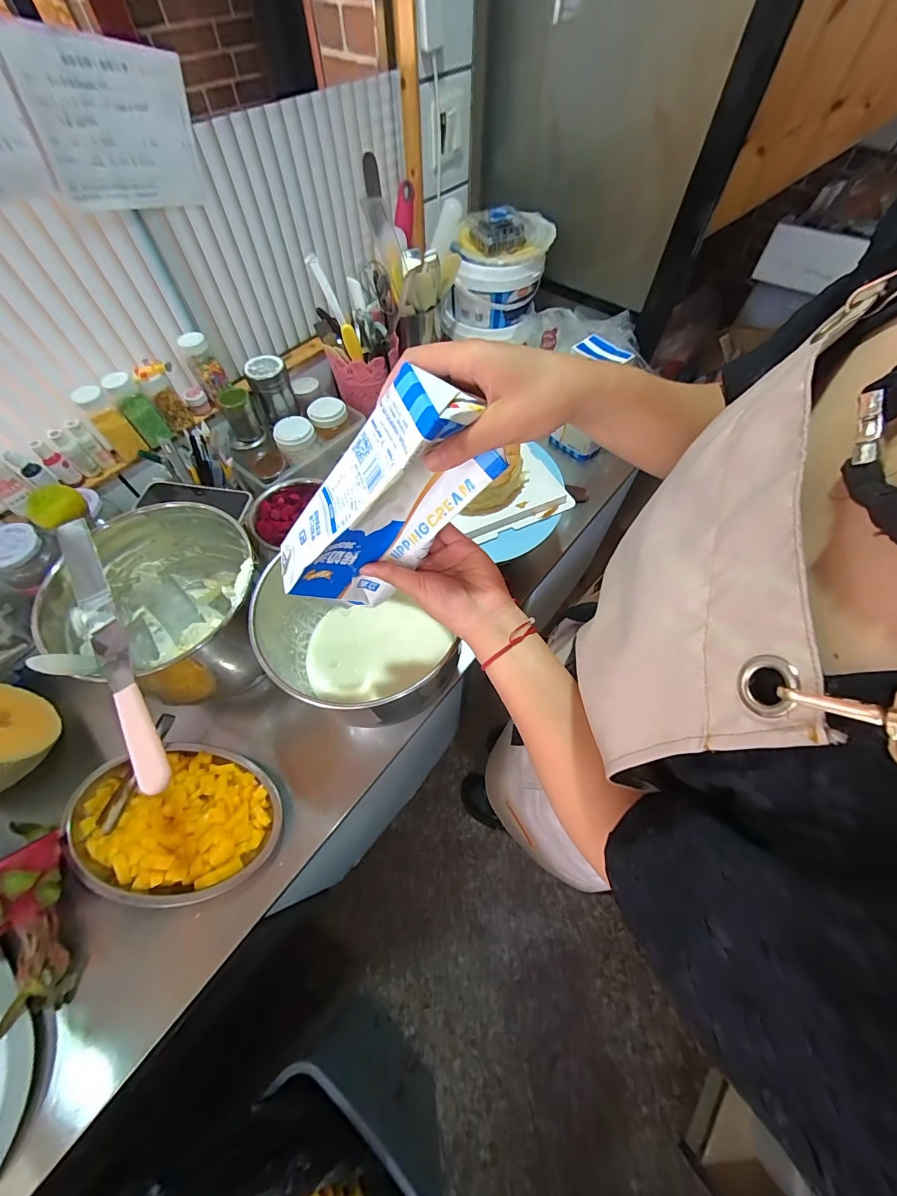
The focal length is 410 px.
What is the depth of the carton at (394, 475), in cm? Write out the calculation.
Opposite edges: (469, 393), (330, 600)
Actual size ≈ 20.1 cm
Apparent size = √((469 - 330)² + (600 - 393)²) = 249 px
Depth = focal length · actual size / apparent size = 410 · 20.1 / 249 = 33.1 cm
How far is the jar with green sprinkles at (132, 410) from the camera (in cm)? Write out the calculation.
Opposite edges: (109, 373), (165, 441)
Actual size ≈ 13.6 cm
Apparent size = √((165 - 109)² + (441 - 373)²) = 88 px
Depth = focal length · actual size / apparent size = 410 · 13.6 / 88 = 63.4 cm
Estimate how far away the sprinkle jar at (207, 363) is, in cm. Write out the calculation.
Opposite edges: (180, 335), (218, 401)
Actual size ≈ 12.5 cm
Apparent size = √((218 - 180)² + (401 - 335)²) = 76 px
Depth = focal length · actual size / apparent size = 410 · 12.5 / 76 = 67.4 cm
